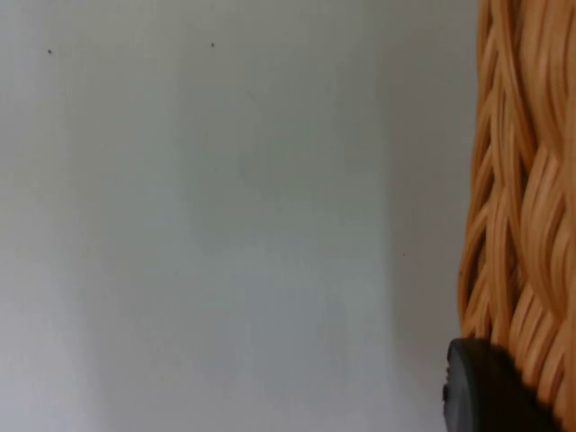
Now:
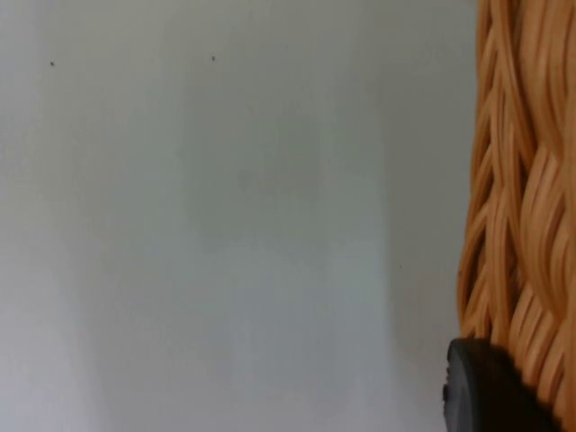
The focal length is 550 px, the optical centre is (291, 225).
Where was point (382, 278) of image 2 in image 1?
[385, 266]
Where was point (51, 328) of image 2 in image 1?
[54, 320]
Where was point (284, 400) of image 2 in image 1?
[289, 389]
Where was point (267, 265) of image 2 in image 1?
[270, 254]
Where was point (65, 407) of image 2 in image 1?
[69, 398]
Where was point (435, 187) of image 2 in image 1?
[438, 174]
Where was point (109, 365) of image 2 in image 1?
[112, 356]
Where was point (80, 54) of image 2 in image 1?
[78, 42]
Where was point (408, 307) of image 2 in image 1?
[411, 295]
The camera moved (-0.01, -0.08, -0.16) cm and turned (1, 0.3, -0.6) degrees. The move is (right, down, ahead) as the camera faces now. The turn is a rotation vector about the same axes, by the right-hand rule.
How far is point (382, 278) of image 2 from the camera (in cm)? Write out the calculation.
In image 1: (385, 266)
Lens distortion: small
With the camera's turn undone = (385, 266) rotated by (-1, -0.3, 0.6) degrees = (382, 277)
Shift in y = 277 - 278 = -1 px, too small to triangulate
Depth by eye: about 24.4 cm
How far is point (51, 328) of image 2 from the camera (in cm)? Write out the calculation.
In image 1: (54, 320)
Lens distortion: small
With the camera's turn undone = (54, 320) rotated by (-1, -0.3, 0.6) degrees = (49, 328)
Shift in x = 49 - 51 = -2 px, too small to triangulate
Depth by eye: about 19.3 cm
